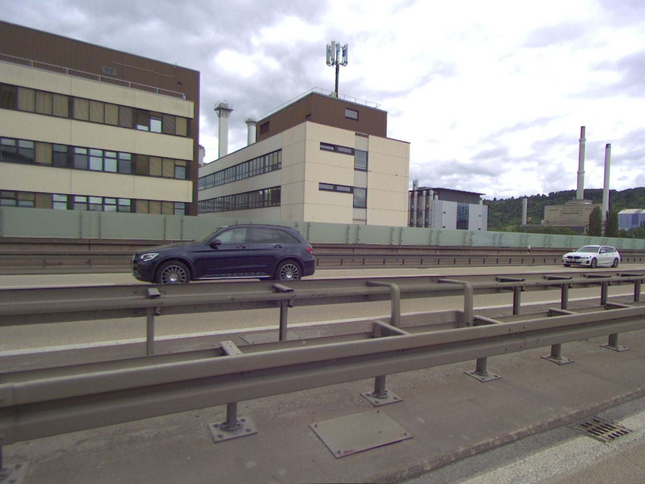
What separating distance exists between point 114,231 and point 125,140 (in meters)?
26.7

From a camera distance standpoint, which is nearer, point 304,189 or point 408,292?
point 408,292

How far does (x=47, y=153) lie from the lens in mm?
36409

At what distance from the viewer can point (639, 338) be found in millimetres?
5621

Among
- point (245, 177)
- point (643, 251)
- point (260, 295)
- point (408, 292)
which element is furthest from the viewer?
point (245, 177)

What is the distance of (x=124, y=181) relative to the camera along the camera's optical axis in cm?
3943

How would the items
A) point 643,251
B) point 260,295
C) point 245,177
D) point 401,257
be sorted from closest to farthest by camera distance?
point 260,295 → point 401,257 → point 643,251 → point 245,177

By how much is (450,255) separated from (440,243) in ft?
4.25

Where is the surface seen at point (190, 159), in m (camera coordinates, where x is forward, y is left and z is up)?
(45.97, 14.74, 8.97)

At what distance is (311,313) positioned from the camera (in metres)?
6.41

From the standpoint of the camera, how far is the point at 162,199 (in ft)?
136

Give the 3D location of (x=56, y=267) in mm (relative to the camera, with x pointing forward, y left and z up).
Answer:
(14030, 8925, -834)

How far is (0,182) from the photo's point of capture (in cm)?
3475

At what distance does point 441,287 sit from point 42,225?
15450 millimetres

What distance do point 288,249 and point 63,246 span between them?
32.9 feet

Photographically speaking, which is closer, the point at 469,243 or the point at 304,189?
the point at 469,243

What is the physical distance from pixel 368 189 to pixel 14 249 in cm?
3551

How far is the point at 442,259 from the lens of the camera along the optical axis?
24.3 m

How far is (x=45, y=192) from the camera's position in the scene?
36439mm

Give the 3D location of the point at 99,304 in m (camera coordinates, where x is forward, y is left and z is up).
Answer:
(3.53, 1.90, -0.51)

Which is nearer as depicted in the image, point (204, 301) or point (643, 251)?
point (204, 301)

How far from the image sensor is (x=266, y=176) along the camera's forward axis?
4841 centimetres

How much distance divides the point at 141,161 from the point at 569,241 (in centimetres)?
3974
